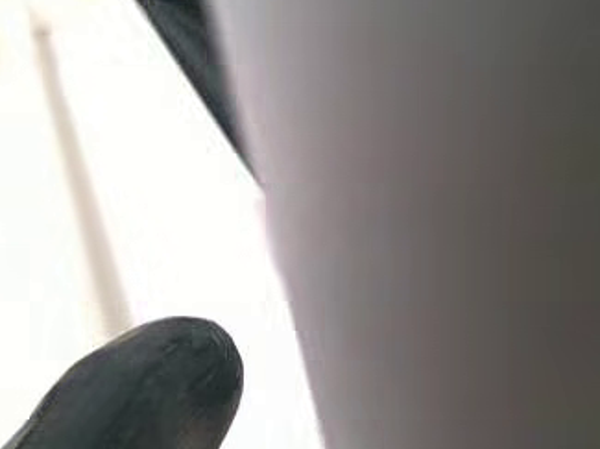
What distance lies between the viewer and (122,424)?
69 millimetres

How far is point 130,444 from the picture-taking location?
0.225 ft

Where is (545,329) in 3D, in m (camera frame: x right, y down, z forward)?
(0.016, 0.007, 0.048)

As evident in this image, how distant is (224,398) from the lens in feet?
0.291

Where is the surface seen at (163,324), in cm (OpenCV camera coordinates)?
(-1.6, 1.2, 9.2)

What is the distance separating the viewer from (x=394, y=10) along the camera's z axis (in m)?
0.044

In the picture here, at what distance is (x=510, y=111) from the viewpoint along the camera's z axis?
0.140 ft

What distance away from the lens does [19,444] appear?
0.066m

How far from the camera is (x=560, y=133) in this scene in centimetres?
4.2

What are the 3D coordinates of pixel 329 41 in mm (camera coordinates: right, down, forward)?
(2, -11, 48)

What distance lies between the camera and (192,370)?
83mm

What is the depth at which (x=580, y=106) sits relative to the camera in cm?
4.1
